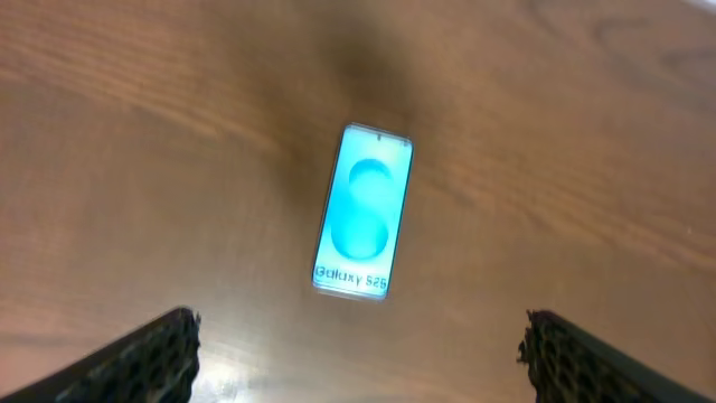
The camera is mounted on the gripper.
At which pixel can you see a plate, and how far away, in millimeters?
plate not found
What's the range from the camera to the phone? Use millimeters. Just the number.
324
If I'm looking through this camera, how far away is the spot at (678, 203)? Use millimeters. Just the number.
410
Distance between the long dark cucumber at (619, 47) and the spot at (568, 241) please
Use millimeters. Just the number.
not in frame
